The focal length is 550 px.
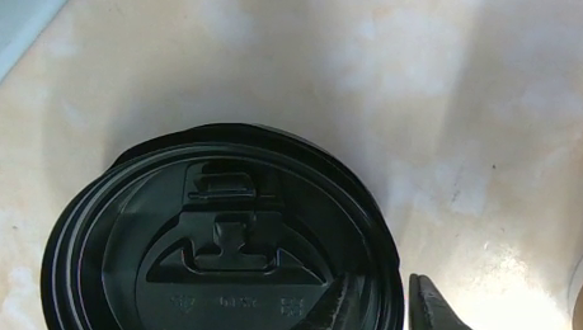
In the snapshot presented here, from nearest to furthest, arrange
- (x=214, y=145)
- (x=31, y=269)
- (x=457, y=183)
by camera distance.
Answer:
1. (x=214, y=145)
2. (x=457, y=183)
3. (x=31, y=269)

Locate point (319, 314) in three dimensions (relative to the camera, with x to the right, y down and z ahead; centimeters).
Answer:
(0.6, 3.0, 10.9)

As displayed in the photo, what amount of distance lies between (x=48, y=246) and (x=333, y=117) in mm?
83

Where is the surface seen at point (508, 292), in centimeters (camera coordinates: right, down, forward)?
(7.2, 4.2, 17.1)

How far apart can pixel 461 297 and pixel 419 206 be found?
37 mm

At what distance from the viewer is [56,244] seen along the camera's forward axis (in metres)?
0.153

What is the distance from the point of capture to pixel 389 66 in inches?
5.98

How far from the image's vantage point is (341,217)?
0.473ft

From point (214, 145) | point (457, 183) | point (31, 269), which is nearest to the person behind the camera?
point (214, 145)

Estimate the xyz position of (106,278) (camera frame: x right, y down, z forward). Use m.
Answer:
(-0.051, 0.032, 0.160)

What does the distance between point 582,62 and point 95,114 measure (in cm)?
13.8

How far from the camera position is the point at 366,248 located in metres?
0.145

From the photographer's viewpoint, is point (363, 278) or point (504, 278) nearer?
point (363, 278)

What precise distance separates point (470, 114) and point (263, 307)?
0.080m

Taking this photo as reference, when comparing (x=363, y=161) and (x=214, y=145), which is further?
(x=363, y=161)

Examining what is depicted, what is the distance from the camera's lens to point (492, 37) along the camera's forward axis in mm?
145

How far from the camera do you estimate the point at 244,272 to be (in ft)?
0.502

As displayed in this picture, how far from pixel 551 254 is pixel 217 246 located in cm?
10.3

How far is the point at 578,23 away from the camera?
139 mm

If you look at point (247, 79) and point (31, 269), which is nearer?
point (247, 79)

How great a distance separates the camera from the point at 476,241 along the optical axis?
16.6 centimetres

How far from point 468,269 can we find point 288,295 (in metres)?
0.060

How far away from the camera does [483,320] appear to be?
0.578 feet
